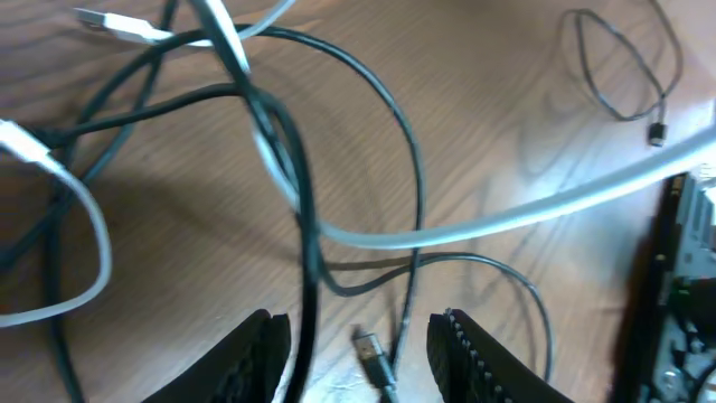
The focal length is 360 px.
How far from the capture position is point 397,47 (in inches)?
11.94

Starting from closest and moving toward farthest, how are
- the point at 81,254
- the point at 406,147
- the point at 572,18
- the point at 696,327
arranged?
1. the point at 81,254
2. the point at 406,147
3. the point at 696,327
4. the point at 572,18

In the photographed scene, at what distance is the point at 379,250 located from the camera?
0.785 ft

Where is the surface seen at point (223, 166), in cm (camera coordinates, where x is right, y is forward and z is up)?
(-7.9, 20.9, 2.1)

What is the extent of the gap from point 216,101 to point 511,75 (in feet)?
0.960

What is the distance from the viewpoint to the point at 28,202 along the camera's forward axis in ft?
0.537

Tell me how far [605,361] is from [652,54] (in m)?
0.507

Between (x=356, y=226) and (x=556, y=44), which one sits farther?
(x=556, y=44)

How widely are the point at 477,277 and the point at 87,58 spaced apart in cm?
27.9

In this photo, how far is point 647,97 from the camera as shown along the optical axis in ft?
1.662

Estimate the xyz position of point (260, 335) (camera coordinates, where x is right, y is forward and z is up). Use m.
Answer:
(-0.021, 0.076, -0.028)

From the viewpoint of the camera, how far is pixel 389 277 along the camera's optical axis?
238mm

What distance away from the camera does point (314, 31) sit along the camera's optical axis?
26.8 cm

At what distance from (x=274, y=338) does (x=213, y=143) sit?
0.160 metres

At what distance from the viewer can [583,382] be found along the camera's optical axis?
0.291 meters

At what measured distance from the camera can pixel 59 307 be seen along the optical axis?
0.157m

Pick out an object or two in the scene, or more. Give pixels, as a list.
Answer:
- white cable (503, 219)
- black cables (413, 146)

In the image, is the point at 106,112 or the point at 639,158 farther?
the point at 639,158
